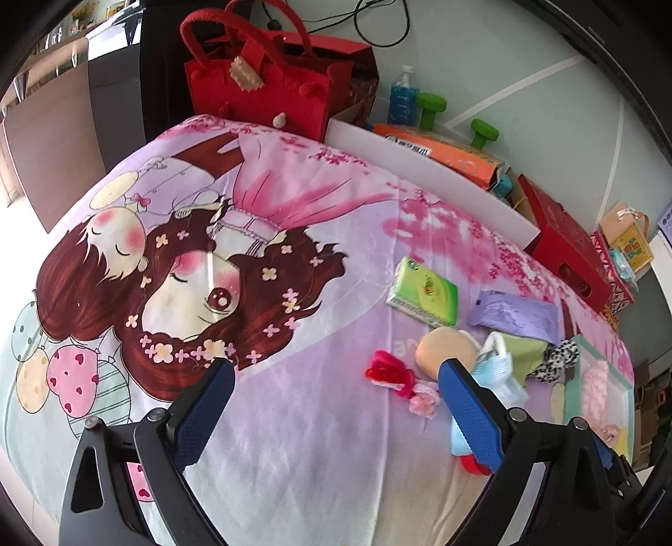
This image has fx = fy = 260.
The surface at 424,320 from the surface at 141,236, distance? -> Around 268 mm.
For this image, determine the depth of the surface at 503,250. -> It's 322 mm away.
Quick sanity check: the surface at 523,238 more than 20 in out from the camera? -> No.
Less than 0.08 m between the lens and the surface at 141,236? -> No.
